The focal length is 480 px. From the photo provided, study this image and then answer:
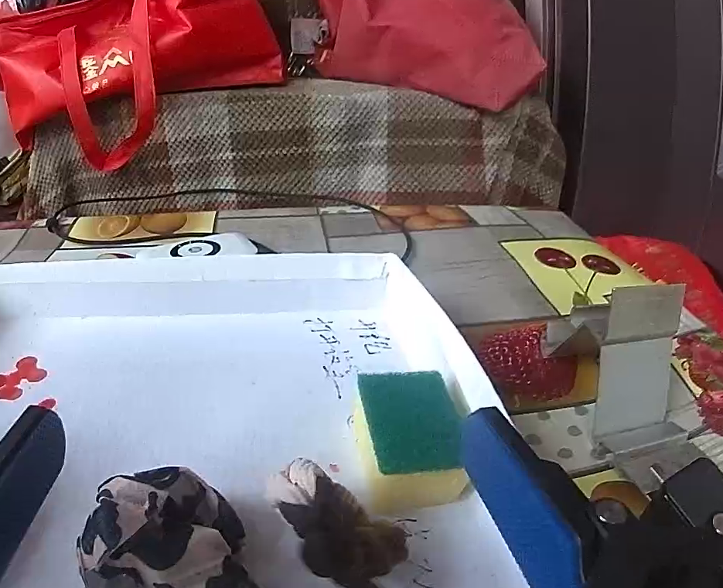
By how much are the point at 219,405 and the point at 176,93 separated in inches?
17.78

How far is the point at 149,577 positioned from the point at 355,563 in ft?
0.242

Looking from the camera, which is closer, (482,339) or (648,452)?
(648,452)

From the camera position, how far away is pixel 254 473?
19.2 centimetres

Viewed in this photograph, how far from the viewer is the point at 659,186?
630 millimetres

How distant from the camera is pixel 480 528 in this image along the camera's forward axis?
175 mm

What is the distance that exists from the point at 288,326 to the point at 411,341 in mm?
76

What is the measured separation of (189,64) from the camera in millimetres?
494

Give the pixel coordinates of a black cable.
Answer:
(230,192)

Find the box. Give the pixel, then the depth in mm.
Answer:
[190,274], 282 mm

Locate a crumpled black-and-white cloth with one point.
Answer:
(163, 552)

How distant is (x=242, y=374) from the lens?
248mm

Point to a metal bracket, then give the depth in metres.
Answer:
[632, 366], 0.224 metres

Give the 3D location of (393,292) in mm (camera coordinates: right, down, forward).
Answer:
(21, -1, 301)

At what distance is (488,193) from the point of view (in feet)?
1.900

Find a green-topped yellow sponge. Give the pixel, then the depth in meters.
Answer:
(412, 435), 0.186 meters

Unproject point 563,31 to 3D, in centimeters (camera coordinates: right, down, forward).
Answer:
(31.7, -37.1, 58.2)

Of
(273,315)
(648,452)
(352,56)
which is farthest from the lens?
(352,56)

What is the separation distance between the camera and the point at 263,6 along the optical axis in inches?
24.59

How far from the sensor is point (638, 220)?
65.0 cm

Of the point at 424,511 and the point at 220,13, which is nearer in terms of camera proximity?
the point at 424,511

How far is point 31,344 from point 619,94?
72.9 cm

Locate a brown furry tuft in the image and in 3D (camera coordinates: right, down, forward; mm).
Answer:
(346, 529), at (-2, 86, 160)
